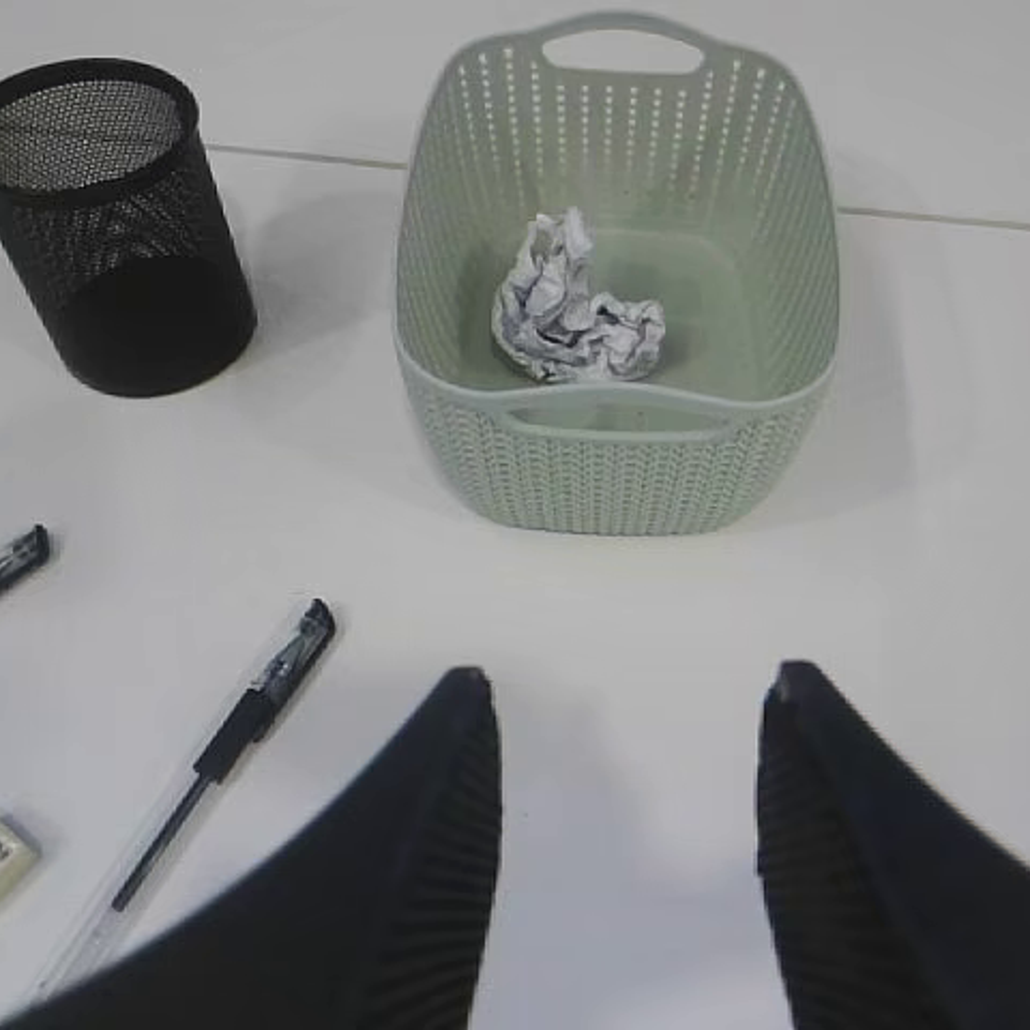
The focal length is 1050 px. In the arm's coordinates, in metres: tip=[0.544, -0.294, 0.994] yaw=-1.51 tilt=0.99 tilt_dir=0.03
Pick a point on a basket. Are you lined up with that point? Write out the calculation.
Basket: at (696, 170)
Spot straight below the gripper: (582, 971)
Error right in the image ~ 0.050 m
Error up in the image ~ 0.337 m
Image right, in the arm's axes = (cos(yaw), sin(yaw)) = (cos(-1.51), sin(-1.51)) = (0.061, -0.998)
Image up, in the arm's axes = (-sin(yaw), cos(yaw)) = (0.998, 0.061)
Move = error right * image right + error up * image up = 0.050 * (0.061, -0.998) + 0.337 * (0.998, 0.061) = (0.339, -0.029) m
Goal = tip + move = (0.544, -0.294) + (0.339, -0.029) = (0.883, -0.323) m
Length of the move = sqrt(0.339**2 + (-0.029)**2) = 0.340 m
Lined up (within 0.02 m)? 0.340 >= 0.02, so no
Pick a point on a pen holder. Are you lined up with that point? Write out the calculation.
Pen holder: at (80, 155)
Spot straight below the gripper: (582, 971)
Error right in the image ~ -0.204 m
Error up in the image ~ 0.297 m
Image right, in the arm's axes = (cos(yaw), sin(yaw)) = (cos(-1.51), sin(-1.51)) = (0.061, -0.998)
Image up, in the arm's axes = (-sin(yaw), cos(yaw)) = (0.998, 0.061)
Move = error right * image right + error up * image up = -0.204 * (0.061, -0.998) + 0.297 * (0.998, 0.061) = (0.284, 0.222) m
Goal = tip + move = (0.544, -0.294) + (0.284, 0.222) = (0.828, -0.072) m
Length of the move = sqrt(0.284**2 + 0.222**2) = 0.360 m
Lined up (within 0.02 m)? 0.360 >= 0.02, so no
